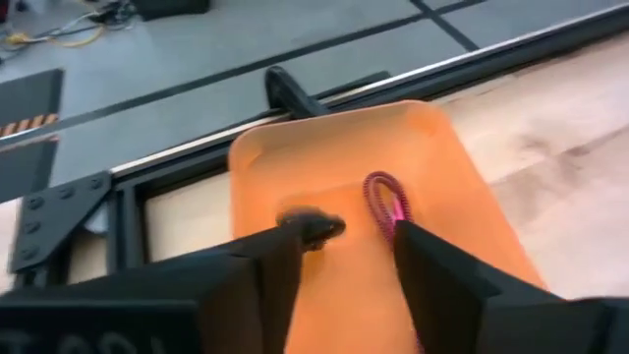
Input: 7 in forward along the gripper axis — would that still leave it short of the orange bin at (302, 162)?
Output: no
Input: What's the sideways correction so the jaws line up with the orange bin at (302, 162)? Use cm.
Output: 2.2 cm left
